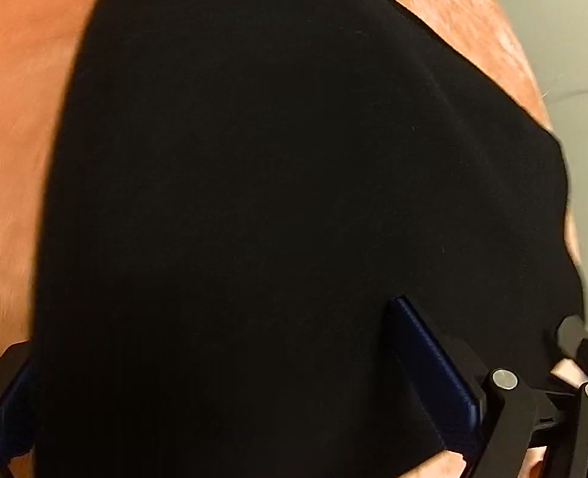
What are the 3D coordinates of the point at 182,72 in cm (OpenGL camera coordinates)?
(-3.5, 5.3, -10.6)

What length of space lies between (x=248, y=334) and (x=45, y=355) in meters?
0.056

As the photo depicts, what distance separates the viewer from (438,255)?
0.510 feet

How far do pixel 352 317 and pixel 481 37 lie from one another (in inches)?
16.37

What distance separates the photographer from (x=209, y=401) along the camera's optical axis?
0.094m

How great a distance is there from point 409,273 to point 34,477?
146 mm

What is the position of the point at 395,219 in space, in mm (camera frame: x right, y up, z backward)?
(40, 7, -144)

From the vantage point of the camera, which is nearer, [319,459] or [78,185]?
[78,185]

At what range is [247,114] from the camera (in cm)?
11.6

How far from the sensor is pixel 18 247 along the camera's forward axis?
0.271 ft

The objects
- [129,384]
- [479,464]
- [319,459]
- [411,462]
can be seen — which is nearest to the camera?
[479,464]

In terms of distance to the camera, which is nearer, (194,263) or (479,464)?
(479,464)

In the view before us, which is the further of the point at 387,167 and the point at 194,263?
the point at 387,167

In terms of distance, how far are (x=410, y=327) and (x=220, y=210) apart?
2.71 inches

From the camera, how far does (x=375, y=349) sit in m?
0.129

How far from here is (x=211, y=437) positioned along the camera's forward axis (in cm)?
9.2

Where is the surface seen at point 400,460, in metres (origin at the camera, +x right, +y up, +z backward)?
(0.046, -0.091, -0.129)

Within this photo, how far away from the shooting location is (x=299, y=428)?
0.352 feet

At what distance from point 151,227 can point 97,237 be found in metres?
0.015

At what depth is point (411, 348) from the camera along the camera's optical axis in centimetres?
11.2

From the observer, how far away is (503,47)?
0.426 metres

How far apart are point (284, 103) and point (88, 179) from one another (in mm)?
70

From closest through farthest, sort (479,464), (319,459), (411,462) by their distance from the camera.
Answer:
(479,464), (319,459), (411,462)
